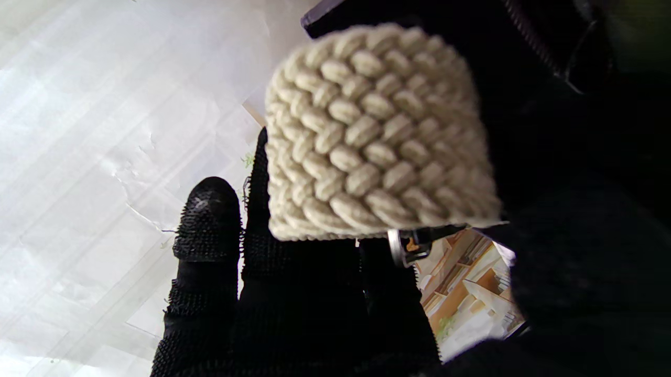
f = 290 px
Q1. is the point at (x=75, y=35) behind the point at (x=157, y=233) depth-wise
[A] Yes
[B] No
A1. [B]

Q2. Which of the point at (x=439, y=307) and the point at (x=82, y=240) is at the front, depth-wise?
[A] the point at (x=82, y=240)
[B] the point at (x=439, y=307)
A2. [A]

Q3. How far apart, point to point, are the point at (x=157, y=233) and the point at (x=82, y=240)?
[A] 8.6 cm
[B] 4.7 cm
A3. [A]

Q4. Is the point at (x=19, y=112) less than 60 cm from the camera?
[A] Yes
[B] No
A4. [A]

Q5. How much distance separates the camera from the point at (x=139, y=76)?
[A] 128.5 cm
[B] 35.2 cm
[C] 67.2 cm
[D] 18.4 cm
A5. [B]

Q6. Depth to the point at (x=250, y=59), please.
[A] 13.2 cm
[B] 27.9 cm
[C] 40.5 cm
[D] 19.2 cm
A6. [C]

